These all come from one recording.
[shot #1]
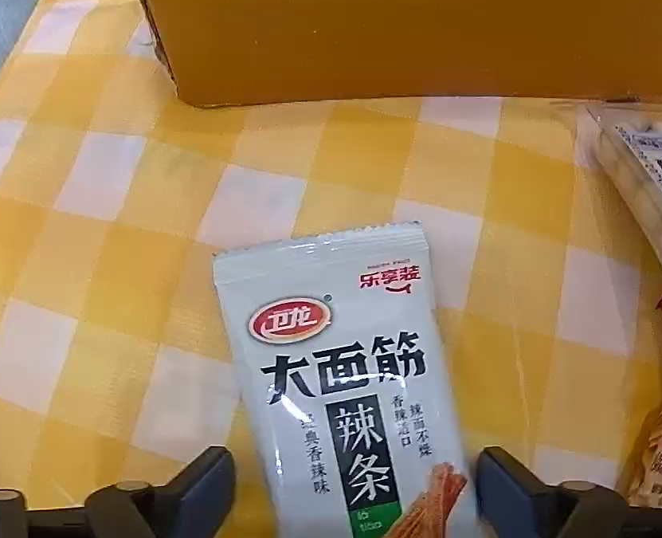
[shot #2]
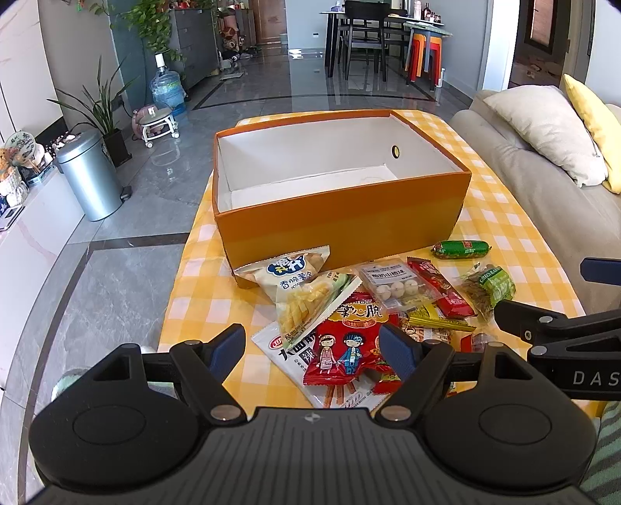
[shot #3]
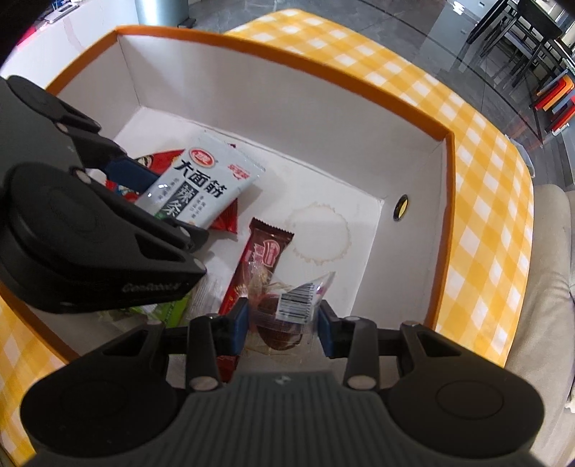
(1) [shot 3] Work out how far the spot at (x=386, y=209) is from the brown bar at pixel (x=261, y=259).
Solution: Approx. 12.2 centimeters
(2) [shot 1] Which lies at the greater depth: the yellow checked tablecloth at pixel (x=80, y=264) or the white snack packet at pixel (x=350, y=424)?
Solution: The yellow checked tablecloth
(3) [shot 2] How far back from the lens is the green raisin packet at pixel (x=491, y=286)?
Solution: Approx. 28.4 centimeters
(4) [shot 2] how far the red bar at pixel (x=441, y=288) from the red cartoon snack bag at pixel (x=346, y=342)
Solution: Approx. 11.8 centimeters
